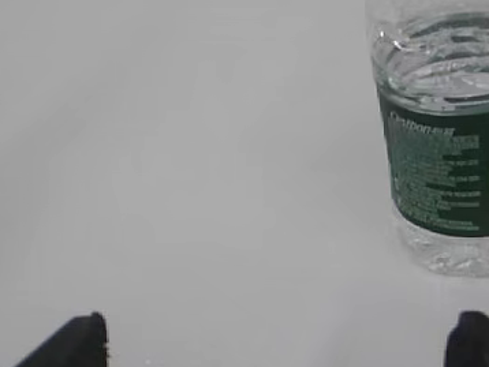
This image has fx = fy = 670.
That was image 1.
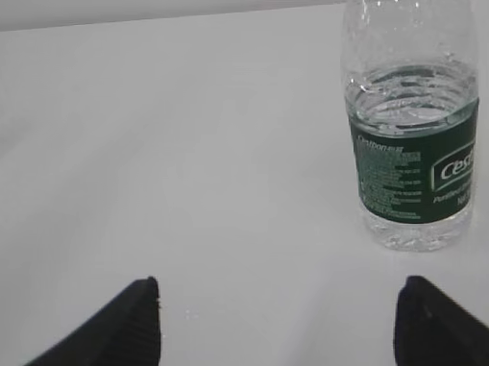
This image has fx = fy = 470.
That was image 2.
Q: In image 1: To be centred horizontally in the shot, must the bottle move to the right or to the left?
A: left
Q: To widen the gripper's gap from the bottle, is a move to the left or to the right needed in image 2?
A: left
